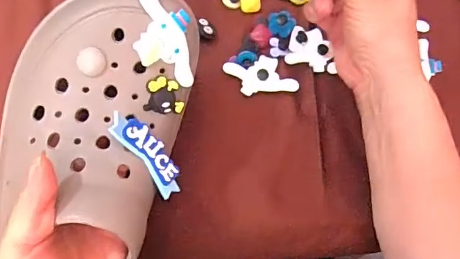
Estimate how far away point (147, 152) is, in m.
0.268
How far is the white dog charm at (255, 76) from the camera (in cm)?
37.4
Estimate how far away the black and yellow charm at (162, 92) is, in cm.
28.5
